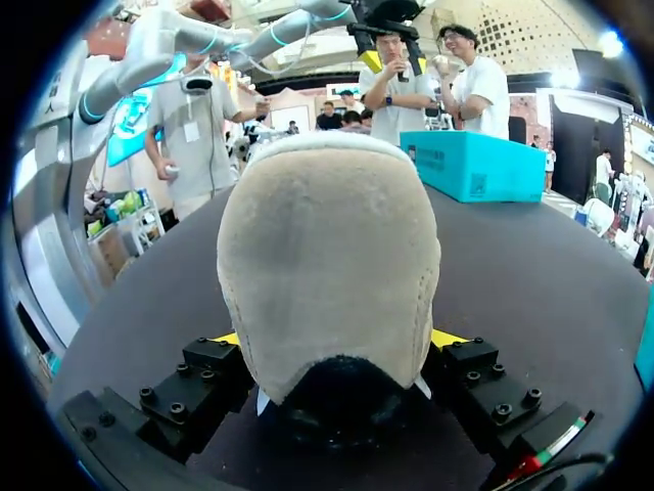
[INFO] pixel x=172, y=175 farther than pixel x=523, y=201 by: 12.3 in
[INFO] sensor-to-pixel x=407, y=336 distance: 2.4 in
[INFO] pixel x=180, y=296 vs pixel x=476, y=343 nearer: pixel x=476, y=343
[INFO] closest between pixel x=494, y=339 and pixel x=202, y=201: pixel x=494, y=339
[INFO] line length pixel x=172, y=175 to pixel x=523, y=201: 49.0 in
